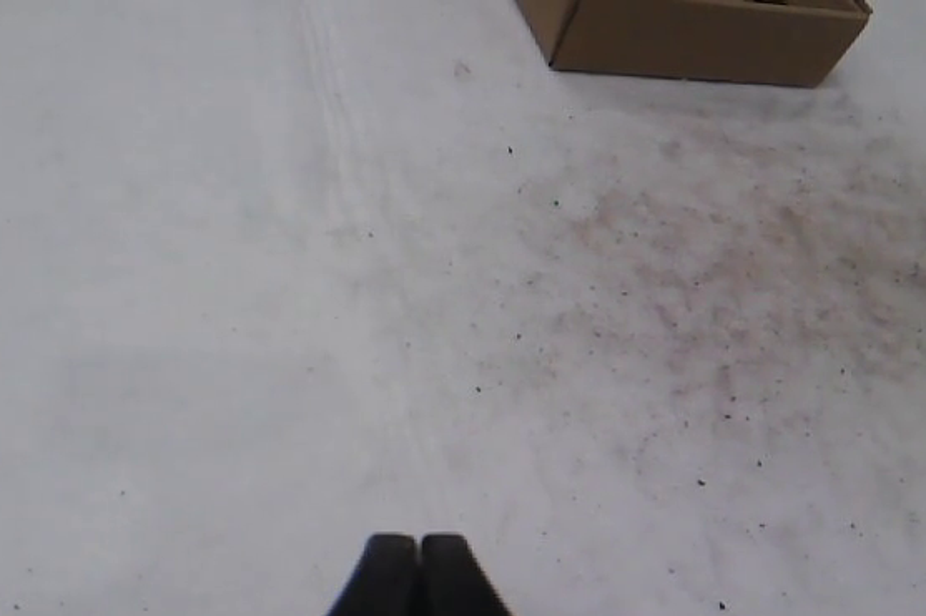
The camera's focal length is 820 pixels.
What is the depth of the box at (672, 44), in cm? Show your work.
Physical size ≈ 15.5 cm
Opposite edges: (537, 44), (852, 44)
Size in pixels = 852 − 537 = 315 px
Distance from the camera = focal length × physical size ÷ size in pixels = 820 × 15.5 ÷ 315 = 40.3 cm
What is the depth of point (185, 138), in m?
0.294
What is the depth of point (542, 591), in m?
0.213
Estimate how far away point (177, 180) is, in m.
0.280
